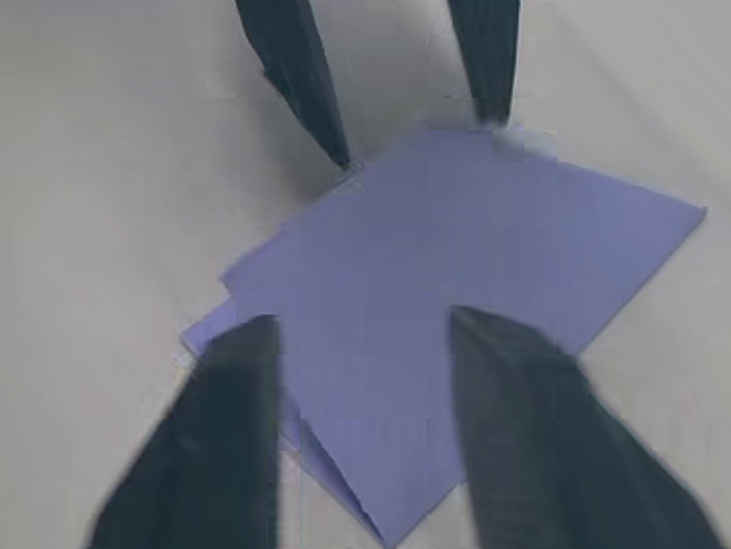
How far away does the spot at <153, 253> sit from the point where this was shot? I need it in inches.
Around 8.3 in.
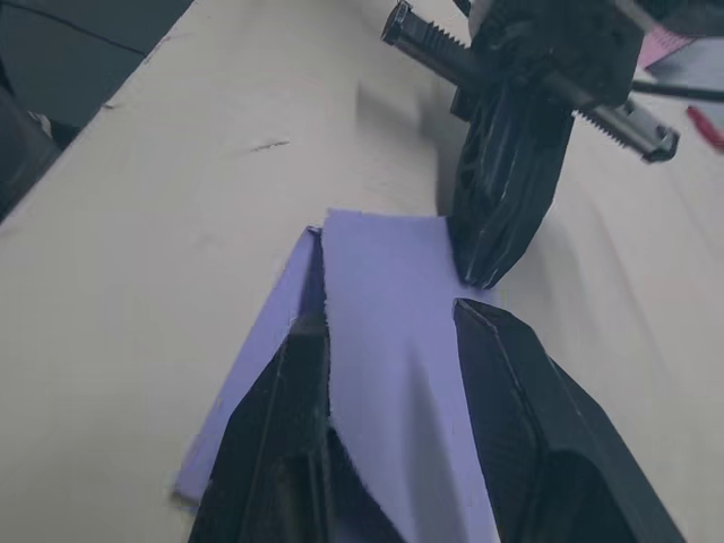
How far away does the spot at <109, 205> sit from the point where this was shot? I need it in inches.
Around 4.3 in.
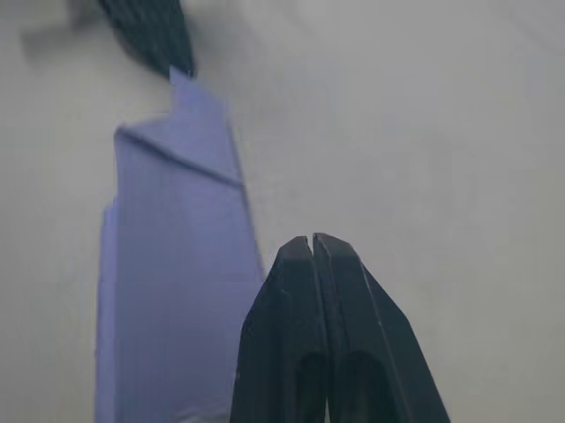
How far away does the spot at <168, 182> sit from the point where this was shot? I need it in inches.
Around 5.4 in.
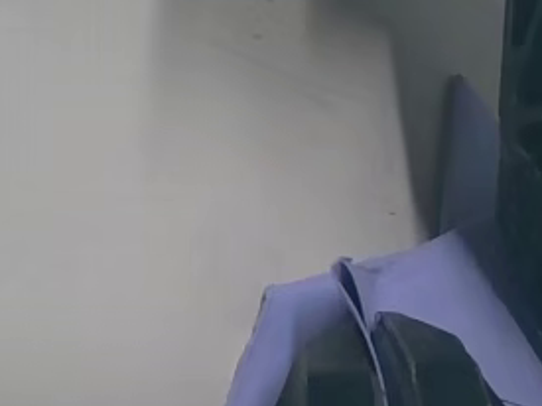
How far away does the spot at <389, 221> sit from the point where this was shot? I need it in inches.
Around 5.0 in.
